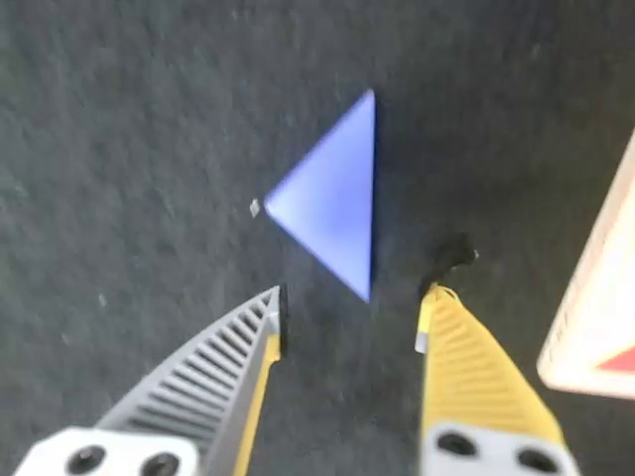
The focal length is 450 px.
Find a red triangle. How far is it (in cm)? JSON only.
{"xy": [622, 362], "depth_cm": 17.1}
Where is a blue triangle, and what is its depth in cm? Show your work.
Location: (322, 202)
Edge pixels: (270, 193), (371, 195)
Apparent span = √((371 − 270)² + (195 − 193)²) = 101 px
Physical span ≈ 3.3 cm
Depth = focal length × physical span ÷ apparent span = 450 × 3.3 ÷ 101 = 14.7 cm
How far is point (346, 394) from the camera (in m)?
0.180
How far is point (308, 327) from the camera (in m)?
0.166
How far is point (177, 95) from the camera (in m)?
0.133
